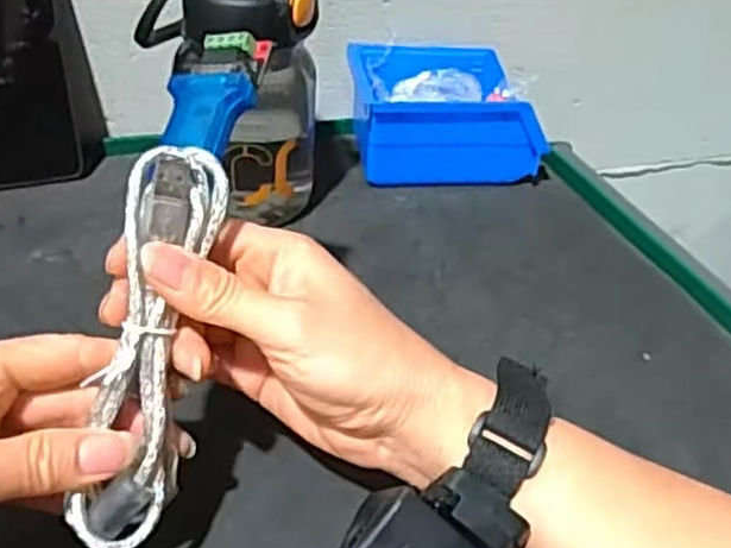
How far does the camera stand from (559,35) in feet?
2.244

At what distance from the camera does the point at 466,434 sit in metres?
0.299

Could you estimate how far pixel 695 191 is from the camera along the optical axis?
858 millimetres

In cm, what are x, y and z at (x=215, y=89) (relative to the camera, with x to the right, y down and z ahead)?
(-6.0, -7.5, 33.8)

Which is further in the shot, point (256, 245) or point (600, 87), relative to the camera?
point (600, 87)

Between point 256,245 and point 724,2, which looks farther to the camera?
point 724,2

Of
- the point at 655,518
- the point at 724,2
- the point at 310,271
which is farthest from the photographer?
the point at 724,2

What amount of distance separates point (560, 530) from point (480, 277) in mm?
242

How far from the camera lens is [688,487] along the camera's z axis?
0.980 ft

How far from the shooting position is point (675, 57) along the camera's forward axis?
74.1cm

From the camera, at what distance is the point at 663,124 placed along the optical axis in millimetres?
788

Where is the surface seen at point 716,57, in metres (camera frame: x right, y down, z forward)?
(0.336, -0.206, 0.758)

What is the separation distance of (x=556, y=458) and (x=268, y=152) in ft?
0.932

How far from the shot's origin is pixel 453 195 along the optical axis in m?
0.601

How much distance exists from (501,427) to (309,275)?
0.092 metres

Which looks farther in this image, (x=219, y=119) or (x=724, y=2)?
(x=724, y=2)

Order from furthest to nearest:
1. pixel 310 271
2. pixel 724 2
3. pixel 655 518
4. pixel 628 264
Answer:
1. pixel 724 2
2. pixel 628 264
3. pixel 310 271
4. pixel 655 518

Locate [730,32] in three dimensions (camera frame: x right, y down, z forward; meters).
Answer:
(0.344, -0.226, 0.744)

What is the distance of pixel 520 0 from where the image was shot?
65.7cm

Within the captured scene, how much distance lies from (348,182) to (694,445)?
0.308 metres

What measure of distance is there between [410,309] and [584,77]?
357mm

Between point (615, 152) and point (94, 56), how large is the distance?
0.478 metres

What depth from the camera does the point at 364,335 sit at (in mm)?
297
